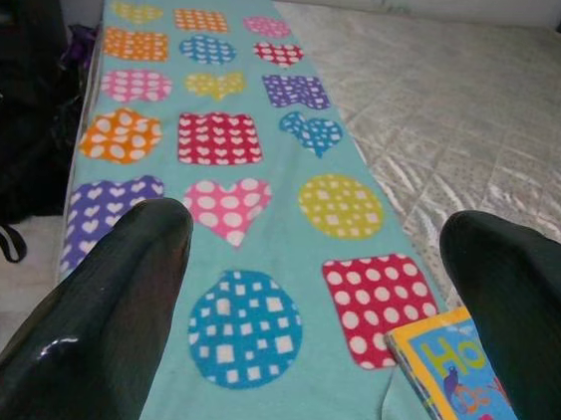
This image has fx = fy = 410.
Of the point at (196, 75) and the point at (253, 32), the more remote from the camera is the point at (253, 32).
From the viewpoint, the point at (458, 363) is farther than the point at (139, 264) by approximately 14.4 inches.
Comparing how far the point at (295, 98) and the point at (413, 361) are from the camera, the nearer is the point at (413, 361).
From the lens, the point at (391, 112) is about 33.3 inches away.
